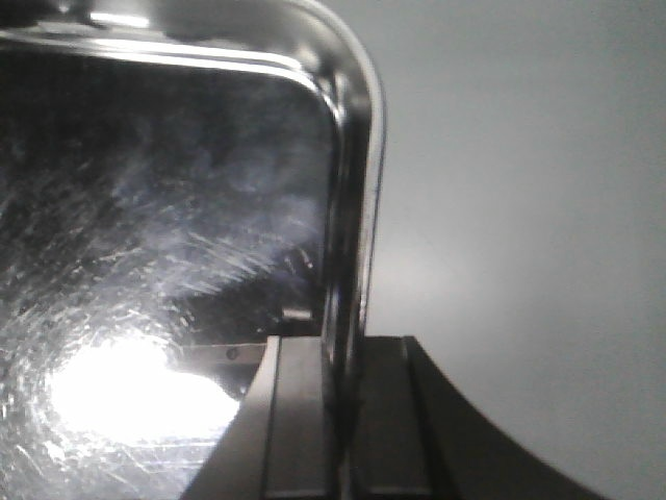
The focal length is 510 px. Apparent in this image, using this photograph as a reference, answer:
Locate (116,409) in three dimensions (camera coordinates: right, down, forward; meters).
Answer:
(-0.064, 0.052, 0.153)

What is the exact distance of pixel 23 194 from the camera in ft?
0.521

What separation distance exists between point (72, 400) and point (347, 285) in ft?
0.295

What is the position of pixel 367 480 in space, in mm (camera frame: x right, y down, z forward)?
(5, 38, 79)

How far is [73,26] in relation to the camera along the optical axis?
6.17 inches

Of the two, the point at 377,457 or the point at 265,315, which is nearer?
the point at 377,457

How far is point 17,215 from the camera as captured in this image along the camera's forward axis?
0.158 meters

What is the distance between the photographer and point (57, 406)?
153 millimetres

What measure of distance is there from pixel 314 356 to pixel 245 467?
0.113 feet

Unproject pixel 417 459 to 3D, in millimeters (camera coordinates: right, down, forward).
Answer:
(13, 36, 82)

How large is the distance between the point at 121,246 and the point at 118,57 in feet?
0.192

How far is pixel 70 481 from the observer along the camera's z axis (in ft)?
0.496

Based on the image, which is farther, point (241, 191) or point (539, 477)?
point (241, 191)

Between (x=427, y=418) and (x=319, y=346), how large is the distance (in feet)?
0.110

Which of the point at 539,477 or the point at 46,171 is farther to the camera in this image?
the point at 46,171

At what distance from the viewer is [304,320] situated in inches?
5.98

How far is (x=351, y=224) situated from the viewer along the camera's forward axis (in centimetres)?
14.6

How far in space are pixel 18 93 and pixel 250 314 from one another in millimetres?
99

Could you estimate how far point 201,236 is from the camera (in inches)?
6.23

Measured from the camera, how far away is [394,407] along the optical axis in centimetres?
9.2
